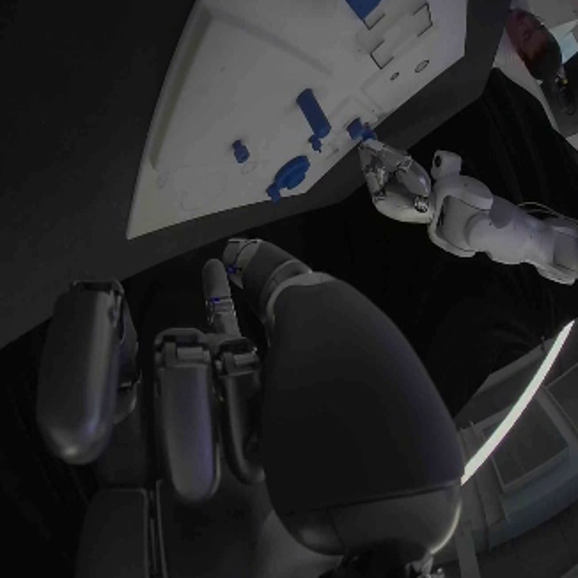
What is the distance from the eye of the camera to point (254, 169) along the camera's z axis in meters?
0.29

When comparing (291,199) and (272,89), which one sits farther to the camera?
(291,199)

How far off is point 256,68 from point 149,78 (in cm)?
7.2

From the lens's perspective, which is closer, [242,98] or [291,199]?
[242,98]

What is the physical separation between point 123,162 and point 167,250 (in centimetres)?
19.9

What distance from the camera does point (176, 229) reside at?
311 mm

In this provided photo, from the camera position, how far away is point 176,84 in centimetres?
12.3

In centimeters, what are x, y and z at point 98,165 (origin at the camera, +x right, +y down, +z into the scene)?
(-14.6, -8.0, 13.9)

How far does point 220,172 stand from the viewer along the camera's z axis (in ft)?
0.84

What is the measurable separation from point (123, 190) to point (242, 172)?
0.15 meters

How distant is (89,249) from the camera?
0.20 metres

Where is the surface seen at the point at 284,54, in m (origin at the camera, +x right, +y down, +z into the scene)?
(-0.002, -0.138, 0.143)

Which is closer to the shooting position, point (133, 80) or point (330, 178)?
point (133, 80)

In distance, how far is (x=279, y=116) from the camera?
0.673ft

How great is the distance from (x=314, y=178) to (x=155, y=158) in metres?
0.36

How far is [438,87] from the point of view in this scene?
355 millimetres

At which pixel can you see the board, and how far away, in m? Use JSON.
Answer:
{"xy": [213, 82], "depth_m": 0.131}

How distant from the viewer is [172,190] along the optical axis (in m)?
0.22
